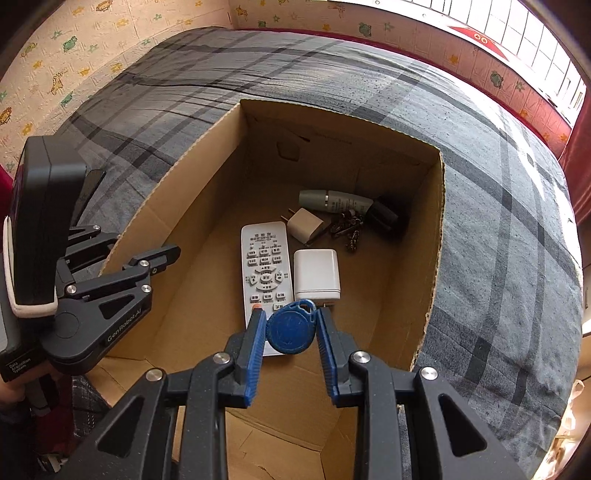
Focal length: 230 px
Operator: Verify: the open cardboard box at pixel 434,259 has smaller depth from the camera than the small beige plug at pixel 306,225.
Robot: yes
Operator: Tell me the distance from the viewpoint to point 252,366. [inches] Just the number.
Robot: 3.0
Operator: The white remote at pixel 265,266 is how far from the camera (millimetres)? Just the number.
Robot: 215
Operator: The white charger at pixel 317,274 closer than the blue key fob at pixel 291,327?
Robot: no
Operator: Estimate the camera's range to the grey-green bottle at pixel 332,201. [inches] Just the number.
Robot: 9.6
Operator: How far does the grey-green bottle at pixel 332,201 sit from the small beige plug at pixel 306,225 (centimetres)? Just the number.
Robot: 4.5
